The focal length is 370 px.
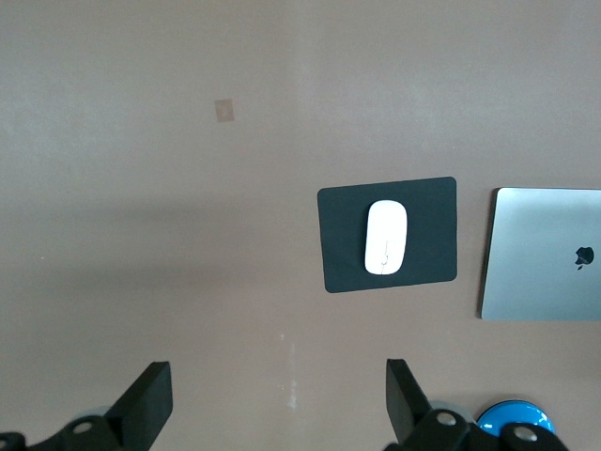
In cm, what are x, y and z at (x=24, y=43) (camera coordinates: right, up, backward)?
(-36.7, 24.5, -47.7)

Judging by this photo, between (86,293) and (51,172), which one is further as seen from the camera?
(86,293)

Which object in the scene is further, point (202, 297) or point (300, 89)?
point (202, 297)

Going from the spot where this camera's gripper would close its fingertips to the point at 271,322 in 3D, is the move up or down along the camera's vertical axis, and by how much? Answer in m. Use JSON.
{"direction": "down", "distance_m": 0.085}

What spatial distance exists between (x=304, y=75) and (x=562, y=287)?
52.0cm

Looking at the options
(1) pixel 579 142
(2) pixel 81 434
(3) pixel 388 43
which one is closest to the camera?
(2) pixel 81 434

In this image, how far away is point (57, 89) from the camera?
1.606 feet

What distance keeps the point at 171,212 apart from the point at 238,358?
254 millimetres

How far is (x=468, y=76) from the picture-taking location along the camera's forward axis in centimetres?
51.0

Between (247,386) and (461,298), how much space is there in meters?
0.376

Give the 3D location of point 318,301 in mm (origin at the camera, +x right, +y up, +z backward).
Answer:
(24, -112, -570)

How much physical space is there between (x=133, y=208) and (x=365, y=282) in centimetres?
36.4

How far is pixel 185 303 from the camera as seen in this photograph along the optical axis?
56.1 centimetres

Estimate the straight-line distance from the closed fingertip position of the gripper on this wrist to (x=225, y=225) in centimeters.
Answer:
39.4

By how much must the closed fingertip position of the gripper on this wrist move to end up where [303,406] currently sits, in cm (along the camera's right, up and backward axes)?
(1.1, -23.5, -44.4)

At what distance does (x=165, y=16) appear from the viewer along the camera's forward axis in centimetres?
47.7

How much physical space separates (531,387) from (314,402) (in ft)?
1.227

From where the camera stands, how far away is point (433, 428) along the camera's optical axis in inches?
3.92

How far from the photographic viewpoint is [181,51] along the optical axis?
0.486 meters

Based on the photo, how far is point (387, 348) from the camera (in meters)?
0.592

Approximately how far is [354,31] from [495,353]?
1.805 feet

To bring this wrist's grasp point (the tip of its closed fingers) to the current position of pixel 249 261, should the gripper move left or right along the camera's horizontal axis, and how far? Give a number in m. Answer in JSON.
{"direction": "left", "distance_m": 0.072}

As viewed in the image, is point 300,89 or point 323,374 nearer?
point 300,89

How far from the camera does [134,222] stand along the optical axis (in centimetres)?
53.2

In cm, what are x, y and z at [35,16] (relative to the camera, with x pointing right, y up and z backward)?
(-34.8, 27.7, -47.1)

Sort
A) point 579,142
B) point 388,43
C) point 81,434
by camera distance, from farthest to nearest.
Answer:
point 579,142 → point 388,43 → point 81,434

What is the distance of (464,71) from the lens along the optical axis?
0.508 metres
